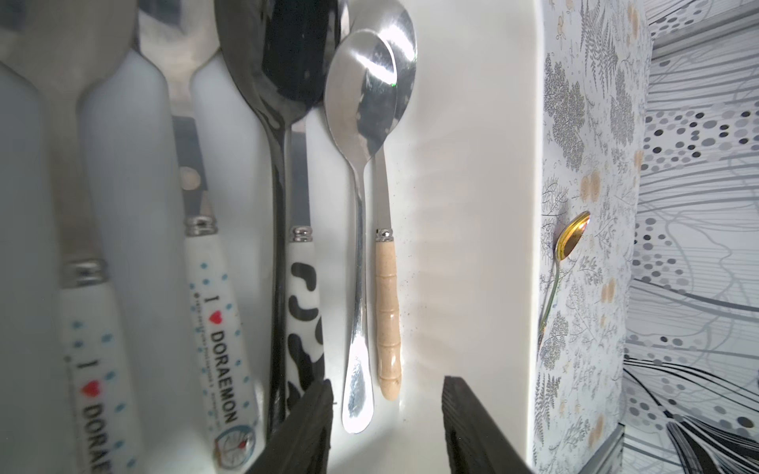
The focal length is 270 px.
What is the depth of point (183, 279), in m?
0.084
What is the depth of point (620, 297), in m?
0.466
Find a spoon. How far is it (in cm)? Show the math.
Location: (359, 93)
Edges: (360, 30), (360, 431)
Size in the image = 431 - 30 = 401 px
Actual size: about 16.5 cm
Distance from the camera = focal length * actual size / size in the image = 270 * 16.5 / 401 = 11.1 cm
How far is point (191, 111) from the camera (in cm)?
8.3
